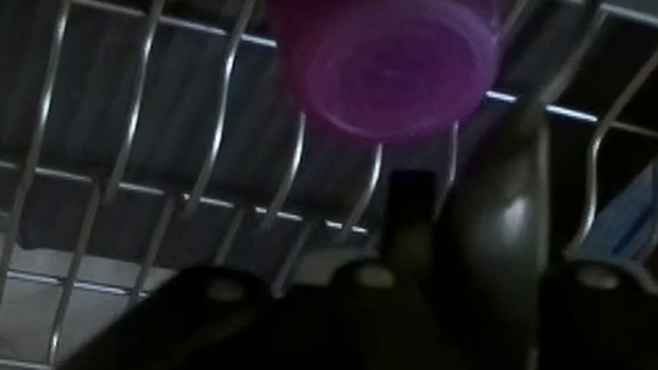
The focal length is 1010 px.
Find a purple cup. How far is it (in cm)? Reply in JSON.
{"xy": [386, 30], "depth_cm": 25.3}
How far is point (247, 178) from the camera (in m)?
0.425
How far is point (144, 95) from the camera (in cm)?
38.9
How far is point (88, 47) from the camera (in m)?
0.371
